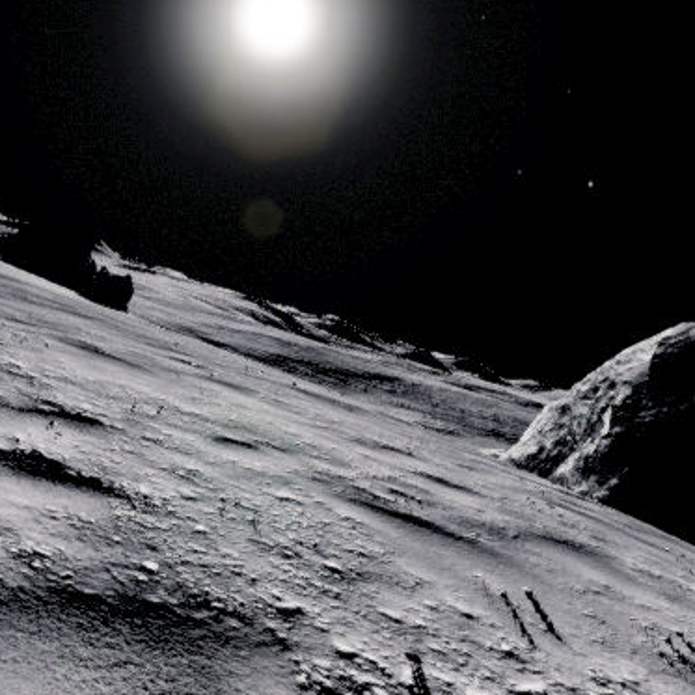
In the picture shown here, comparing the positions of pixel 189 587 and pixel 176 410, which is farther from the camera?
pixel 176 410

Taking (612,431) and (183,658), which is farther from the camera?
(612,431)

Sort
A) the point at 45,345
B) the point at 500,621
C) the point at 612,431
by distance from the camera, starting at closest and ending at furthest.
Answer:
the point at 500,621 < the point at 45,345 < the point at 612,431

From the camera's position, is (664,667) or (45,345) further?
(45,345)

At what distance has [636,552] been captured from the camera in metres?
6.36

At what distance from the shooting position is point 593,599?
402 cm

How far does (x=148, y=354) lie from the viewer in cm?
787

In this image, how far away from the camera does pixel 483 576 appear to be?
11.9ft

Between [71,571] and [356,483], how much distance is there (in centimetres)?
293

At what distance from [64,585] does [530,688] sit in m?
1.74

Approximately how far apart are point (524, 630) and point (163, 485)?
182 centimetres

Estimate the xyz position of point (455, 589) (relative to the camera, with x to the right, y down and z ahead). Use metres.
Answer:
(0.50, 1.17, 3.23)

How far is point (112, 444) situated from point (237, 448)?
118cm

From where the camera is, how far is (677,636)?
3927 millimetres

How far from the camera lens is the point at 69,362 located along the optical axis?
5455mm

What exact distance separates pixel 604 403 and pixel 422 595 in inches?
423

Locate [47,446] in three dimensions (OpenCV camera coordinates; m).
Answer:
(-1.57, 0.52, 3.00)

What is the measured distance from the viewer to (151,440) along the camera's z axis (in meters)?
3.82

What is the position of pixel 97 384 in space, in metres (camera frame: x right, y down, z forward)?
(-2.15, 0.32, 4.93)

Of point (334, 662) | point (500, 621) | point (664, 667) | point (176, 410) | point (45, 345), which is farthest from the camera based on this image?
point (45, 345)

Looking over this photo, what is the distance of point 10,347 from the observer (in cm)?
517

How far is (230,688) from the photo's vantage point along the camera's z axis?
5.71ft

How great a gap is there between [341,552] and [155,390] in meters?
3.10
